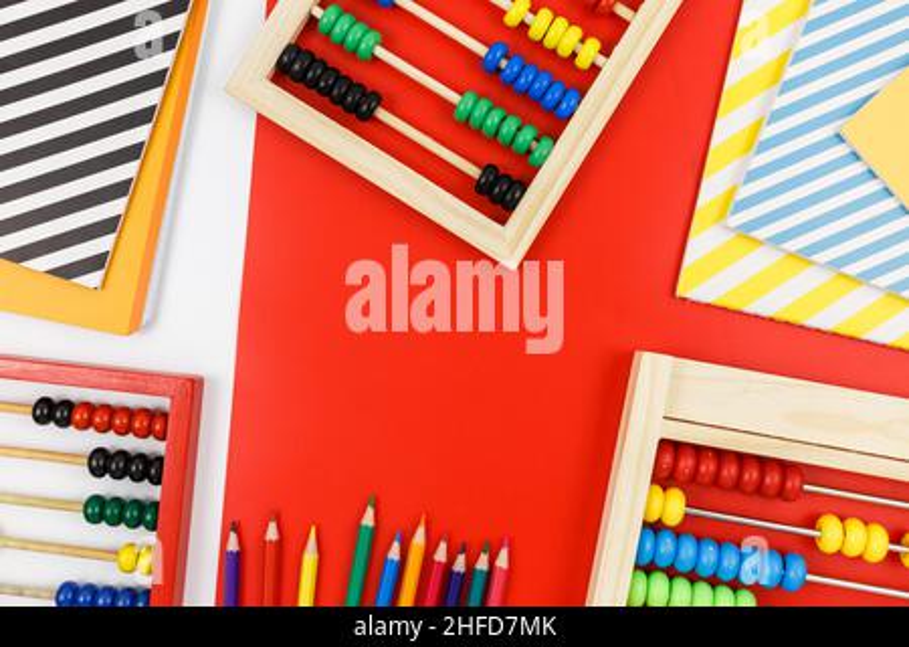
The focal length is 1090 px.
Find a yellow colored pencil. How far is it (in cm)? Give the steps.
Location: (413, 567)
Opposite edges: (405, 605), (425, 516)
Apparent span = sqrt((425 - 405)**2 + (605 - 516)**2) = 91 px
Physical span ~ 4.1 cm
Distance = focal length * physical span / apparent span = 1090 * 4.1 / 91 = 49.1 cm
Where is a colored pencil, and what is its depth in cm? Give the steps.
Location: (362, 557)
Opposite edges: (352, 605), (372, 498)
Apparent span = sqrt((372 - 352)**2 + (605 - 498)**2) = 109 px
Physical span ~ 4.9 cm
Distance = focal length * physical span / apparent span = 1090 * 4.9 / 109 = 49.0 cm
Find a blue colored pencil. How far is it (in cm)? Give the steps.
Location: (390, 575)
Opposite edges: (382, 605), (398, 532)
Apparent span = sqrt((398 - 382)**2 + (605 - 532)**2) = 75 px
Physical span ~ 3.3 cm
Distance = focal length * physical span / apparent span = 1090 * 3.3 / 75 = 48.0 cm
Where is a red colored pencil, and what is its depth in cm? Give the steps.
Location: (437, 577)
Opposite edges: (431, 605), (445, 538)
Apparent span = sqrt((445 - 431)**2 + (605 - 538)**2) = 68 px
Physical span ~ 3.1 cm
Distance = focal length * physical span / apparent span = 1090 * 3.1 / 68 = 49.7 cm
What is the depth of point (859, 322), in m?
0.484
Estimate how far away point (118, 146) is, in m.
0.484
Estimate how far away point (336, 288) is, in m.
0.502
